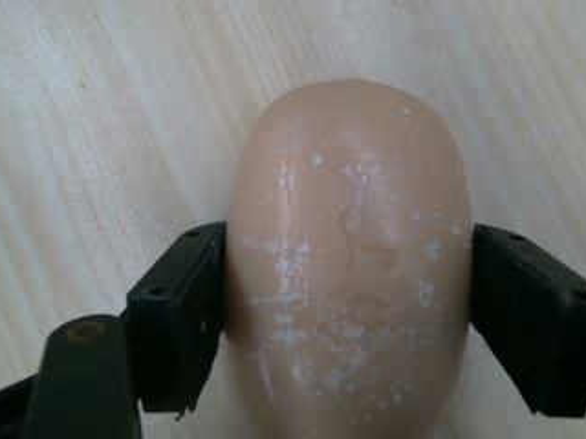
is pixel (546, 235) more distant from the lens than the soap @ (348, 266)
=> yep
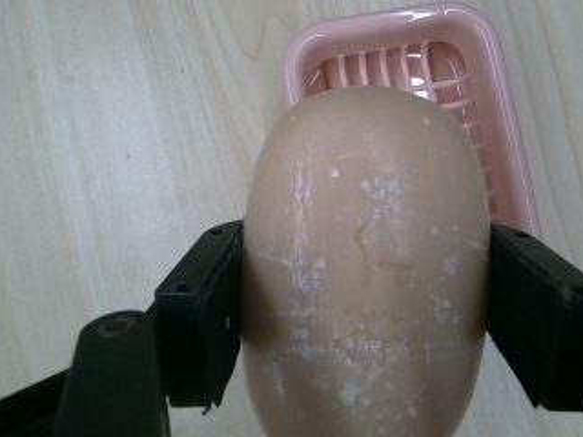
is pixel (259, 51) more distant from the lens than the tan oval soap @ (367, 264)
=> yep
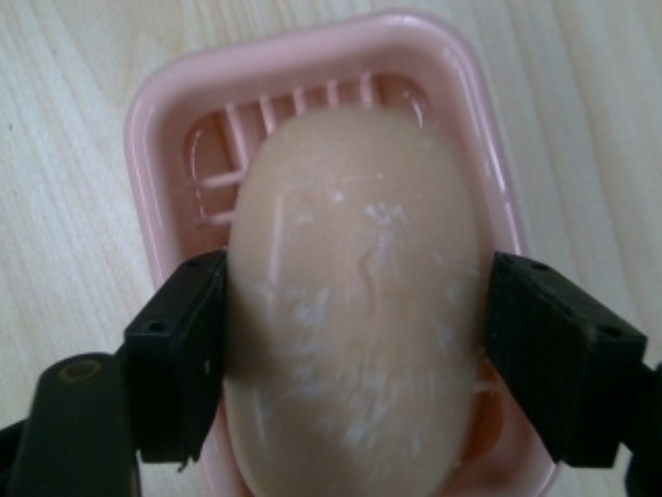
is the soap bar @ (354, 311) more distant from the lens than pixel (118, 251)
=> nope
